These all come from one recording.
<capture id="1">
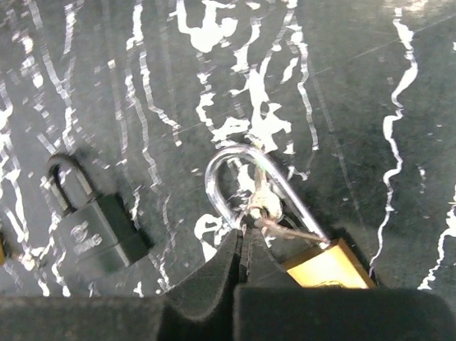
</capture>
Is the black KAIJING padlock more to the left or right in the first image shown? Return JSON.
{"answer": "left"}
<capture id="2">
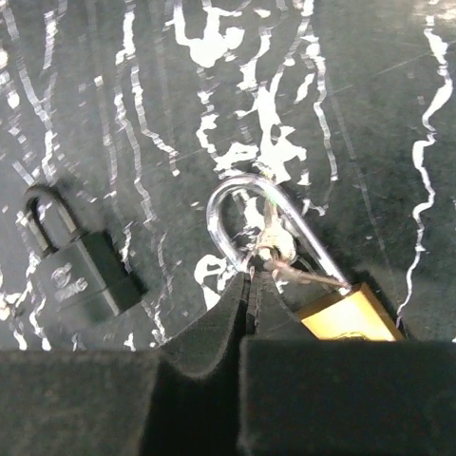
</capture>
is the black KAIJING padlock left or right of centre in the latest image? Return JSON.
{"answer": "left"}
